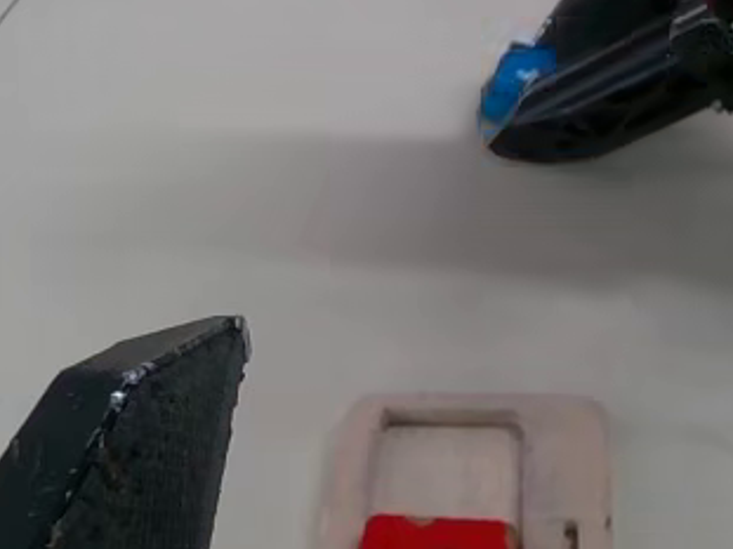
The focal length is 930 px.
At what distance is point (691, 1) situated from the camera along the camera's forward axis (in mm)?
216

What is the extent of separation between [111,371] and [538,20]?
26.2cm

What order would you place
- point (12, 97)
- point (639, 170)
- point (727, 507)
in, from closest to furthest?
point (727, 507)
point (639, 170)
point (12, 97)

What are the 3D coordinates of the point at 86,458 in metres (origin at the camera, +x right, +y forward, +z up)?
(-0.020, 0.070, -0.013)

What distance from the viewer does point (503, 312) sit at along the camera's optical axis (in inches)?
8.99

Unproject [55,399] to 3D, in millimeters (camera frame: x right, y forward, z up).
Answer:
(-24, 76, -10)

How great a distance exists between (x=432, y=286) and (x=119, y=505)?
0.169 m

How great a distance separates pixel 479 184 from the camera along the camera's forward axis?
26.0 cm

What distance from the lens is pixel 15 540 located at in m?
0.064

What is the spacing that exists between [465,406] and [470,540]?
0.037m

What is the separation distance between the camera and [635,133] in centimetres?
24.5

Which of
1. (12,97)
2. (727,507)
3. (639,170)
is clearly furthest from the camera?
(12,97)

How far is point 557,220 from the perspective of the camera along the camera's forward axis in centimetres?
24.7

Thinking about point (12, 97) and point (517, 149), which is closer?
point (517, 149)

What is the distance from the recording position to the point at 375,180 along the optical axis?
0.267m

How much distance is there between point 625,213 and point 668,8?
54 mm

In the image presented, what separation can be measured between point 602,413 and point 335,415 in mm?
60

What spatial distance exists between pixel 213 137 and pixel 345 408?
11.0cm

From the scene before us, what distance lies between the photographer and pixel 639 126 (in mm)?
242

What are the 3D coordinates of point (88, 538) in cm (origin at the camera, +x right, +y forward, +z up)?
(-2.0, 6.8, -1.9)

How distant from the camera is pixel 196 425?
0.294 feet

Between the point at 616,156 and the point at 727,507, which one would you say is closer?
the point at 727,507
